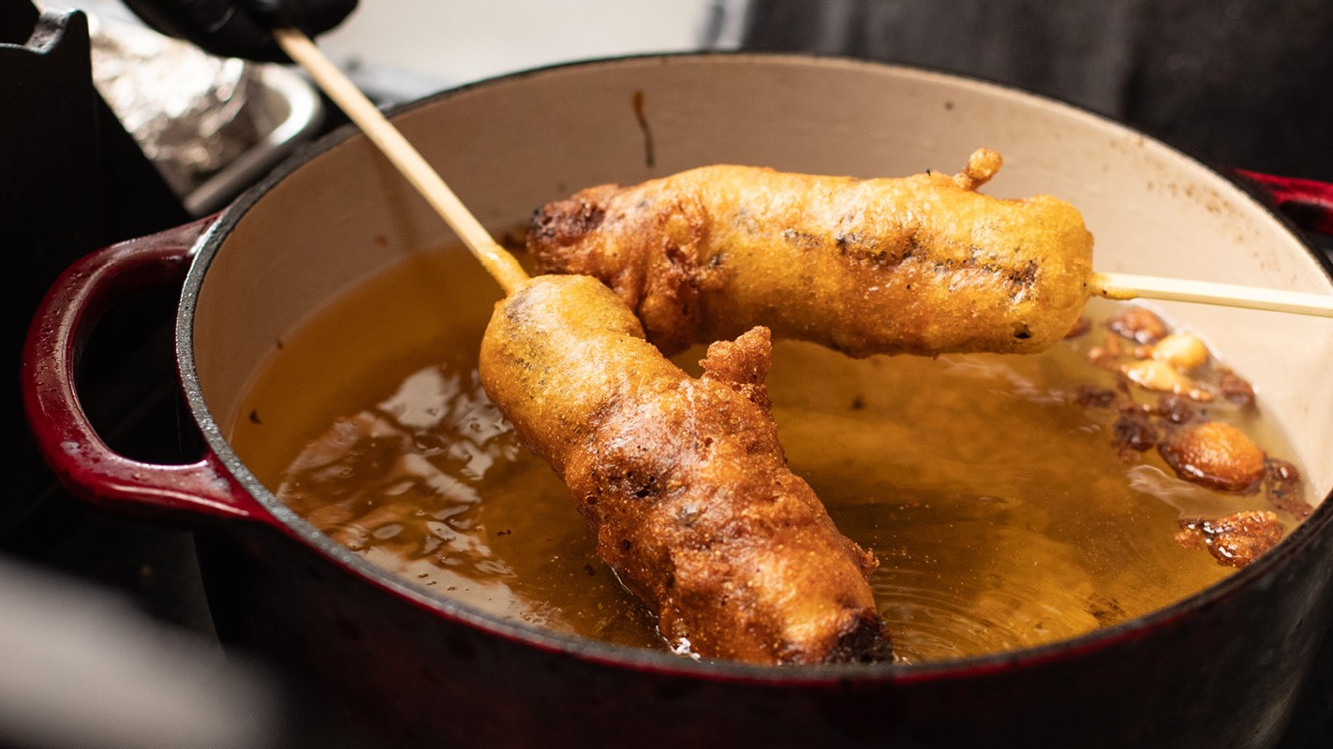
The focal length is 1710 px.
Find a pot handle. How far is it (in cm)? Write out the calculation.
Location: (66, 411)
Edges: (85, 257), (144, 515)
Apparent span = sqrt((144 - 85)^2 + (515 - 257)^2) = 265 px
True span: about 5.3 cm
Depth = focal length * true span / apparent span = 1710 * 5.3 / 265 = 34.2 cm
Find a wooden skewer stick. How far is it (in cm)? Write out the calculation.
Location: (404, 159)
Edges: (281, 28), (519, 284)
Apparent span = sqrt((519 - 281)^2 + (284 - 28)^2) = 350 px
True span: about 8.6 cm
Depth = focal length * true span / apparent span = 1710 * 8.6 / 350 = 42.0 cm
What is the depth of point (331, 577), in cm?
31.1
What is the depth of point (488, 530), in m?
0.392
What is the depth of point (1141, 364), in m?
0.445
